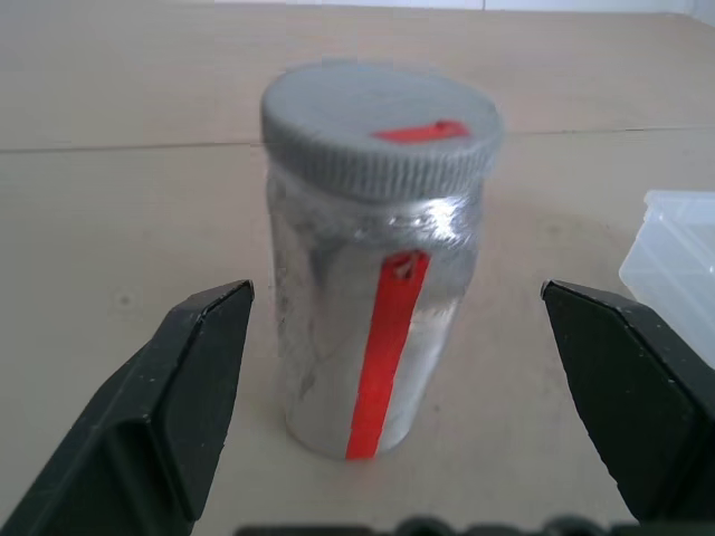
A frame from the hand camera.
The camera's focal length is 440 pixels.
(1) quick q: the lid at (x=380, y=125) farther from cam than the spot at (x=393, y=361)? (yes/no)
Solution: no
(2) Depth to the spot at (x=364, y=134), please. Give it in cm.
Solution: 7.7 centimeters
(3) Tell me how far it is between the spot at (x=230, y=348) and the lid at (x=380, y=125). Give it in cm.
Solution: 5.1 centimeters
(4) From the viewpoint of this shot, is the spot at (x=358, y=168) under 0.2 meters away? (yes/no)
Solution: yes
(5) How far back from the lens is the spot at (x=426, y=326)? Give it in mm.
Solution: 112 millimeters
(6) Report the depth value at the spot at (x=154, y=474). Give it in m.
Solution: 0.062 meters
